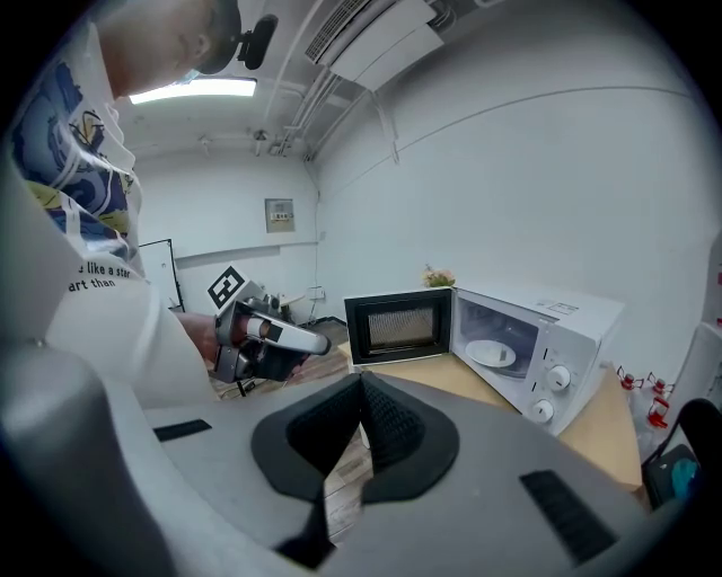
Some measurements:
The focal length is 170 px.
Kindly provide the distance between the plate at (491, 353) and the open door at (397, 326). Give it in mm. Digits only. 301
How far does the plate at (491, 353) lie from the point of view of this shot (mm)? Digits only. 414
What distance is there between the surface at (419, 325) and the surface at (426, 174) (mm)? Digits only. 1316
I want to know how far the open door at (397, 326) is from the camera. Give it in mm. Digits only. 537
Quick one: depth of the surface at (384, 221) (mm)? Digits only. 1701
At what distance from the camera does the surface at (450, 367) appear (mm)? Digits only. 475
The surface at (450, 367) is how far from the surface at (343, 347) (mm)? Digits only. 407
